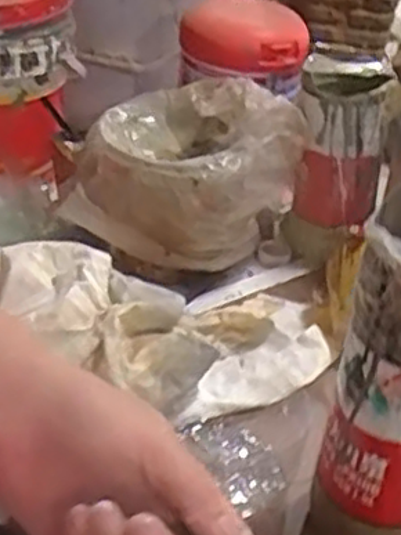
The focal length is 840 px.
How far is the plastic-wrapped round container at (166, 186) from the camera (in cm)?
75.1
